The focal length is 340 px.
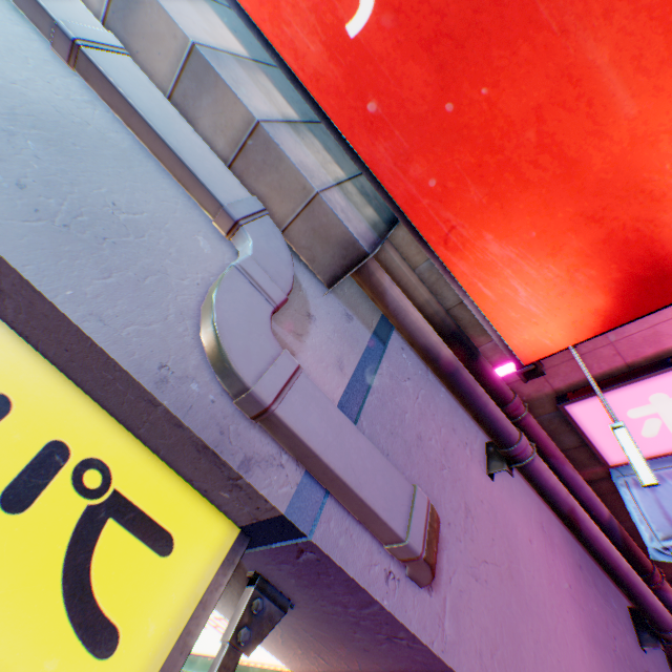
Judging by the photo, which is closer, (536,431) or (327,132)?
(327,132)

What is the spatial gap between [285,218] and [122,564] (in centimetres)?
190

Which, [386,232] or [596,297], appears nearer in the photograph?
[596,297]

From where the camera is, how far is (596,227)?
6.07ft

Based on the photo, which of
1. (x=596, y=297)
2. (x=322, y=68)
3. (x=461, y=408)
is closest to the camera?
(x=322, y=68)

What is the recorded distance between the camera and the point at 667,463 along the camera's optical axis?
314 centimetres

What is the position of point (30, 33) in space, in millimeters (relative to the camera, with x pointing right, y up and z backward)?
(-1524, 1513, -1679)

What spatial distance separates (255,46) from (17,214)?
7.16ft

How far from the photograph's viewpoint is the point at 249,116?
1914mm

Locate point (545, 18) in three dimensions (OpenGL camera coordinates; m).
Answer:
(0.95, 1.44, -1.52)

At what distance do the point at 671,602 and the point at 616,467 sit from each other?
1.65 metres

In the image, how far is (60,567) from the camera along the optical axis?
113 cm

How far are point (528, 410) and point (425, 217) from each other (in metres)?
2.45

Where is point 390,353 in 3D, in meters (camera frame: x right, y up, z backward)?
(0.42, -0.14, -2.62)

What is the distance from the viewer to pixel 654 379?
109 inches

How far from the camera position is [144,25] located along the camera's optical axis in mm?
1858

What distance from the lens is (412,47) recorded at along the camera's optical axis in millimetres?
1727

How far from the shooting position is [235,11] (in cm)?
193

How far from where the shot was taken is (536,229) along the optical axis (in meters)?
1.95

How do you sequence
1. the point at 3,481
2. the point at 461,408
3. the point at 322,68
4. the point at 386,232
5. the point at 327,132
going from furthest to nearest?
1. the point at 461,408
2. the point at 327,132
3. the point at 386,232
4. the point at 322,68
5. the point at 3,481

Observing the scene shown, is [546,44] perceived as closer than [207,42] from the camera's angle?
Yes

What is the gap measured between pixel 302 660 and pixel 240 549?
1523 mm

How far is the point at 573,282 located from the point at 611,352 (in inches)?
53.6
